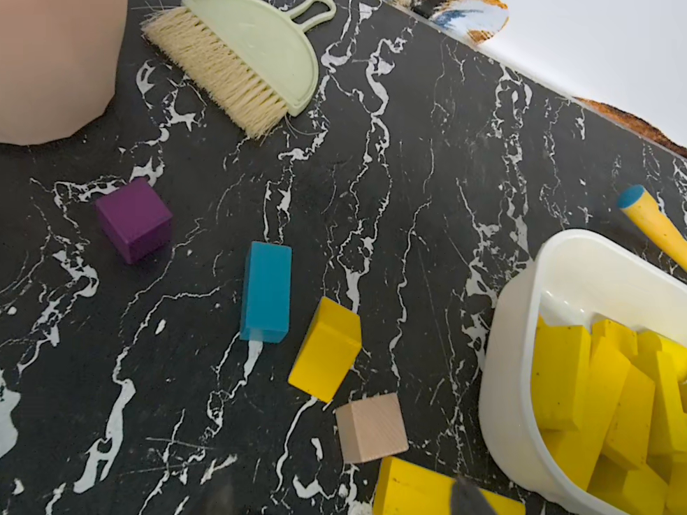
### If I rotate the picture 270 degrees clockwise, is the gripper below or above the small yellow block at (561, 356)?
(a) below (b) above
a

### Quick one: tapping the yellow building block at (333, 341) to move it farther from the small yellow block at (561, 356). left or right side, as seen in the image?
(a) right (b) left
a

